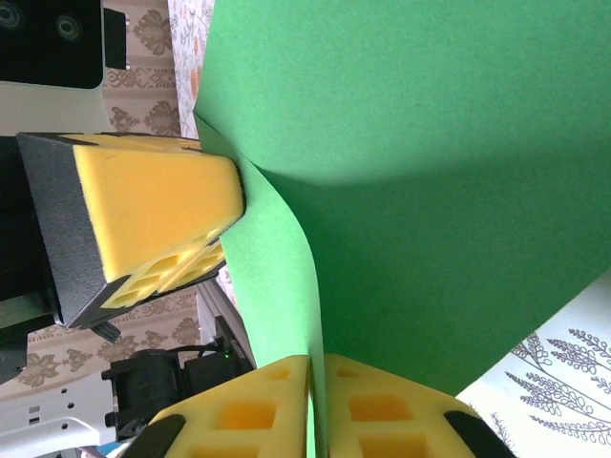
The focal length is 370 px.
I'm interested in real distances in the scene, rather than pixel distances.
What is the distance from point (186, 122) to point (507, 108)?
22.54 inches

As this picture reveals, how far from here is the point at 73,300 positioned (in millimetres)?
104

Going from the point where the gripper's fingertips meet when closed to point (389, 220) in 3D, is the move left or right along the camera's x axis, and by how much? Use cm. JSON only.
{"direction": "right", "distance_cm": 1.9}

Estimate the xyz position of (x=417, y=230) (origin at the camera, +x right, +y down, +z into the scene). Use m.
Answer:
(0.027, 0.000, 0.091)

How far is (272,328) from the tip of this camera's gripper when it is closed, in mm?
18

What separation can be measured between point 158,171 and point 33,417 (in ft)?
1.287

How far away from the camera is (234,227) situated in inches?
4.16

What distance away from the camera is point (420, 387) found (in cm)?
7.1

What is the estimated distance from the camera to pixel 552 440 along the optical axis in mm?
113

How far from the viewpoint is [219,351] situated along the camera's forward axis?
0.498m

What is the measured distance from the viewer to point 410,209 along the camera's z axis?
0.089 meters

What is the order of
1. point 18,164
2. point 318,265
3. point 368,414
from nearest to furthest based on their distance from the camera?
1. point 368,414
2. point 318,265
3. point 18,164

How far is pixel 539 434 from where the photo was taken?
11.6 centimetres

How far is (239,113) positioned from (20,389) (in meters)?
0.759

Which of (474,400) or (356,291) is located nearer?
(356,291)

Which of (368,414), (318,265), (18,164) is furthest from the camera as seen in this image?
(18,164)

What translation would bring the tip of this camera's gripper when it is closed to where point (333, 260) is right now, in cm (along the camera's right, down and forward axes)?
(0.5, -2.7, 0.2)

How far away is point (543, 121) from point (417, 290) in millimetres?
47

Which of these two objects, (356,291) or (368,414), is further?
(356,291)

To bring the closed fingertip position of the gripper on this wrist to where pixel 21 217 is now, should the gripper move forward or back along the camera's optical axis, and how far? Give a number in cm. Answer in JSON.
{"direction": "forward", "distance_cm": 2.9}

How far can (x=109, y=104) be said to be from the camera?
61.6 centimetres

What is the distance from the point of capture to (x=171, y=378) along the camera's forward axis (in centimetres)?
41.6

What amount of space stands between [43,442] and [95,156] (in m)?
0.389

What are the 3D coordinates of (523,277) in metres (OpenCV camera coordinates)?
(0.051, 0.012, 0.088)

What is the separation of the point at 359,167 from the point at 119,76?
66.0cm

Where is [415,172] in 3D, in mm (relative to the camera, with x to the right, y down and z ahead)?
(25, -13, 86)

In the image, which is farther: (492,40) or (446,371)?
(446,371)
